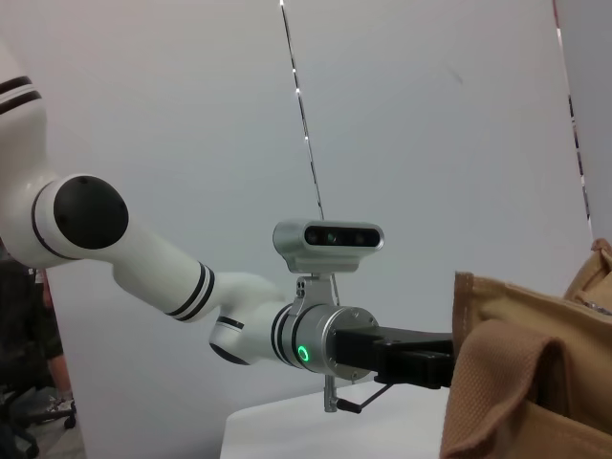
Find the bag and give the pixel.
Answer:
(516, 383)

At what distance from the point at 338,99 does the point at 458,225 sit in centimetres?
25.8

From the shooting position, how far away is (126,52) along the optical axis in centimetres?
79.9

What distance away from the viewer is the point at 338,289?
0.85m

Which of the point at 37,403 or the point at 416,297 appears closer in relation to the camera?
the point at 416,297

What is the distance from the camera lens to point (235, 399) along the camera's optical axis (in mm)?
850

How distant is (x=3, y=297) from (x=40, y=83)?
7.388 ft

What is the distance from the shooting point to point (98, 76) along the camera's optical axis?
797 millimetres

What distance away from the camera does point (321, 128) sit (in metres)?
0.83

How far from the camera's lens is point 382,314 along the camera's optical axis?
0.86 meters

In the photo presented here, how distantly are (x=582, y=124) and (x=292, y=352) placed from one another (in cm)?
58.6

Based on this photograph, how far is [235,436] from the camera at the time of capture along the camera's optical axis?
76.8 cm

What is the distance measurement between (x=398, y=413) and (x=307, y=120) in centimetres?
42.1

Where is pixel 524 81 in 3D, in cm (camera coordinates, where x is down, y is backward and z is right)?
(-22.0, -85.9, 31.2)

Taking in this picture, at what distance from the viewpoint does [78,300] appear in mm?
817

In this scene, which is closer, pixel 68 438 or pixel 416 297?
pixel 416 297

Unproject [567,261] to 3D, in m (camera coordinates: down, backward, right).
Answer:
(0.046, -0.880, 0.384)

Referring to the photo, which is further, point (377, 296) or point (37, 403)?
point (37, 403)
